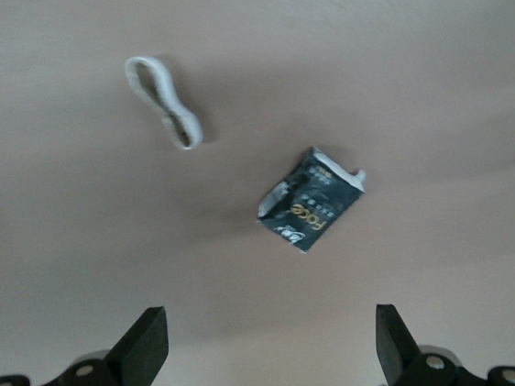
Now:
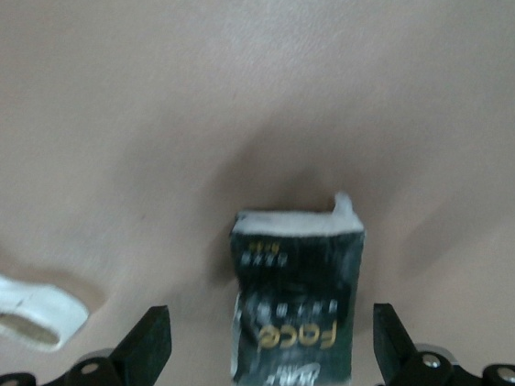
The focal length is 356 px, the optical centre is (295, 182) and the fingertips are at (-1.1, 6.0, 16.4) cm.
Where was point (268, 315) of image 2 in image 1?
[304, 200]
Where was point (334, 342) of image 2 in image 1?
[317, 230]
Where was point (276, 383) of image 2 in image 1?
[280, 231]
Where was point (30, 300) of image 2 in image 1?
[186, 117]
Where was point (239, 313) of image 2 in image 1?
[286, 191]
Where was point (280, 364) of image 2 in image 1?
[290, 224]
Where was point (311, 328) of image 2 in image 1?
[315, 217]
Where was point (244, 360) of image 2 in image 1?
[273, 213]
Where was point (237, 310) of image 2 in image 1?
[283, 189]
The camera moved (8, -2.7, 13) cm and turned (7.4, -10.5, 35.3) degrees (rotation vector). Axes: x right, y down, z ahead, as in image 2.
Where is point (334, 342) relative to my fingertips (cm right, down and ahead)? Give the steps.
In image 1: (317, 230)
Lens distortion: small
Without the rotation = (317, 230) rotated by (-7.4, 10.5, -35.3) degrees = (421, 234)
Disparity in y = 234 − 342 = -108 px
Pixels from centre = 234 − 182 = 52 px
Depth = (focal length × move down − pixels from centre × move ahead) / disparity = (356 × (-2.7) − 52 × 13) / (-108) = (-961.2 − 676) / (-108) = -1637.2 / (-108) = 15.2 cm
Right of the camera = (x − centre x) × depth / focal length = (334 − 295) × 15.2 / 356 = 1.7 cm
Down from the camera = (y − centre y) × depth / focal length = (342 − 182) × 15.2 / 356 = 6.8 cm
From the fingertips = (right, down, depth) − fingertips = (1.7, 6.8, 15.2) − (-1.1, 6.0, 16.4) = (2.8, 0.8, -1.2) cm
Between the fingers? maybe
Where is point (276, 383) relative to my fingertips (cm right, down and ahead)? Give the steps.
In image 1: (280, 231)
Lens distortion: small
Without the rotation = (280, 231) rotated by (-7.4, 10.5, -35.3) degrees = (389, 257)
Disparity in y = 257 − 383 = -126 px
Pixels from centre = 257 − 182 = 75 px
Depth = (focal length × move down − pixels from centre × move ahead) / disparity = (356 × (-2.7) − 75 × 13) / (-126) = (-961.2 − 975) / (-126) = -1936.2 / (-126) = 15.4 cm
Right of the camera = (x − centre x) × depth / focal length = (276 − 295) × 15.4 / 356 = -0.8 cm
Down from the camera = (y − centre y) × depth / focal length = (383 − 182) × 15.4 / 356 = 8.7 cm
From the fingertips = (right, down, depth) − fingertips = (-0.8, 8.7, 15.4) − (-1.1, 6.0, 16.4) = (0.3, 2.7, -1.0) cm
Between the fingers? no
